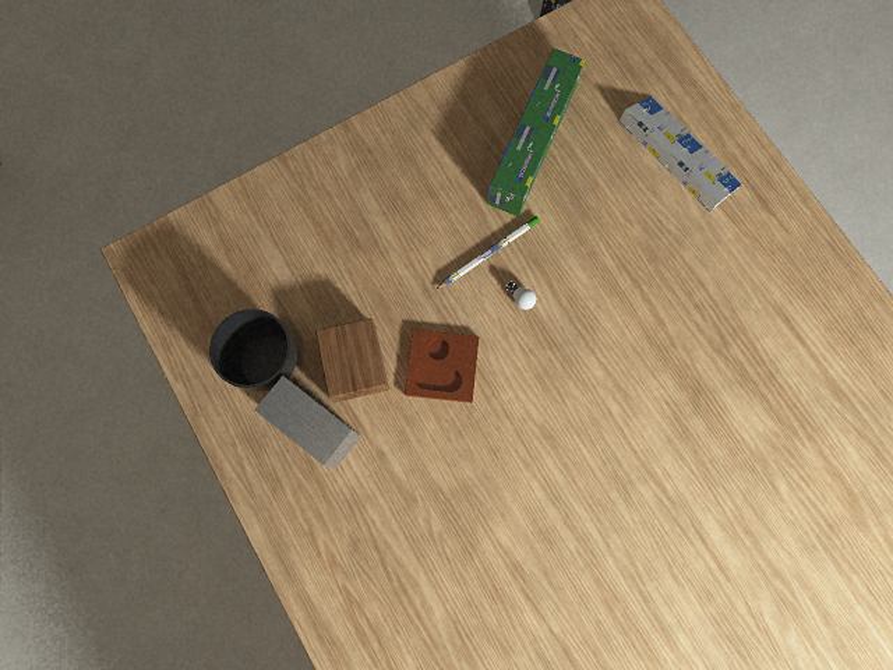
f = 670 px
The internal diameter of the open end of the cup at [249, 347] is 7.6 centimeters.
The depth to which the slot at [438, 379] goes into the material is 0.6 centimeters.
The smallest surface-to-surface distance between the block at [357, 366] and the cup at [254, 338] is 2.4 centimeters.
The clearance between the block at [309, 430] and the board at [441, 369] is 6.5 centimeters.
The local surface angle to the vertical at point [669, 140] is 65 degrees.
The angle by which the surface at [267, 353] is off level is 0 degrees.
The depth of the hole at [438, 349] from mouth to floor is 0.6 centimeters.
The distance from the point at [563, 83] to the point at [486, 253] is 21.8 centimeters.
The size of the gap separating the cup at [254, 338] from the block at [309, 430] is 0.5 centimeters.
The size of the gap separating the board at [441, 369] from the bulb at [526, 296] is 5.6 centimeters.
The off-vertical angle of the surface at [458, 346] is 90 degrees.
